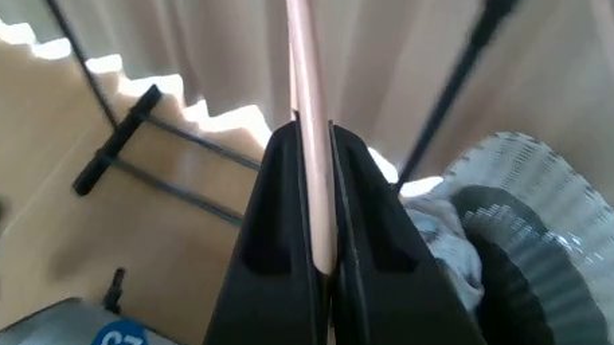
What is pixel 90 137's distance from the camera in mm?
1131

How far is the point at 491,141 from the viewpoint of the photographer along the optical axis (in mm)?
783

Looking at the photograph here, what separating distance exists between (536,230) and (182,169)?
0.80m

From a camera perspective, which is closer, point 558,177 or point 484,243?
point 558,177

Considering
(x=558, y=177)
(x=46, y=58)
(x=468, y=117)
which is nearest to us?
(x=558, y=177)

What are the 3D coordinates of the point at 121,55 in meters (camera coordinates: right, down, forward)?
(-0.505, -0.318, 1.148)

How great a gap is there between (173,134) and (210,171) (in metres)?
0.15

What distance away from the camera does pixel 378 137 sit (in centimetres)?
111.9

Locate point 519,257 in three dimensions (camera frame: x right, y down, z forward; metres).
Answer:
(0.423, 0.169, 0.901)

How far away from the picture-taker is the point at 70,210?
1053 mm

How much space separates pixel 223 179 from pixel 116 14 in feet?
1.53

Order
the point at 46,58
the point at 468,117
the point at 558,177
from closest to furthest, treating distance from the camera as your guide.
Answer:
1. the point at 558,177
2. the point at 468,117
3. the point at 46,58

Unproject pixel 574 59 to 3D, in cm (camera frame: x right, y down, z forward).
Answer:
(43.4, -18.4, 72.4)

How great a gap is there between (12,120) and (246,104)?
648 mm

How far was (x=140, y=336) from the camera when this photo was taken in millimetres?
735

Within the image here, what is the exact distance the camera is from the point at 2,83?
1.19m

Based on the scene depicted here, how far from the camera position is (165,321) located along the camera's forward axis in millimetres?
962

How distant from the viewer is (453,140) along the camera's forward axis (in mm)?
1027

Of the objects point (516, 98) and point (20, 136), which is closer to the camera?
point (516, 98)

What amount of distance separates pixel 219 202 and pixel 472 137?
0.61 metres

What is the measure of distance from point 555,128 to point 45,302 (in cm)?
115.4

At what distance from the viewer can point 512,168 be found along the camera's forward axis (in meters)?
0.81
